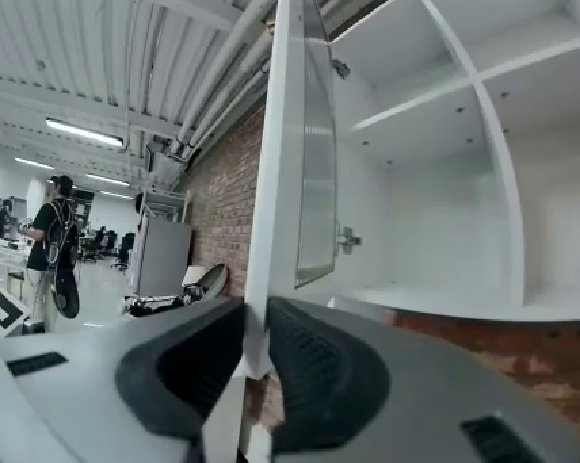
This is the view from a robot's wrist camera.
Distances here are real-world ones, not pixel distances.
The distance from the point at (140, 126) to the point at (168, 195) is 103 cm.
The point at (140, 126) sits 199 cm from the camera.
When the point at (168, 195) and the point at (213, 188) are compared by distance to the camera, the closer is the point at (213, 188).
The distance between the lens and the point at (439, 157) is 44 cm.
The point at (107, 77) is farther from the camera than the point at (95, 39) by 47 cm.
